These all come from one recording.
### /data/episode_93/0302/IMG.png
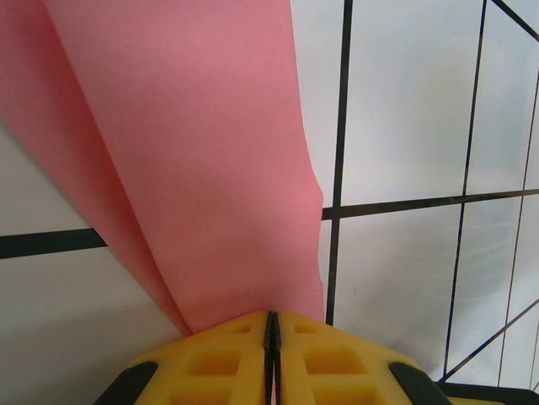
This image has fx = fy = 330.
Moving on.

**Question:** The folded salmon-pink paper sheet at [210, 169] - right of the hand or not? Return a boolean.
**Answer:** false

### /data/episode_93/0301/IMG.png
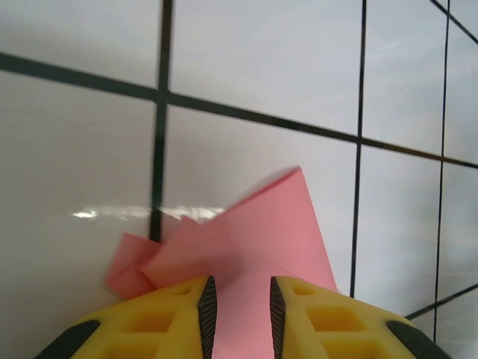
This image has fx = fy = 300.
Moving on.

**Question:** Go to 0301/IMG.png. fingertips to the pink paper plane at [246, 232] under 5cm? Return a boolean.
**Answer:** true

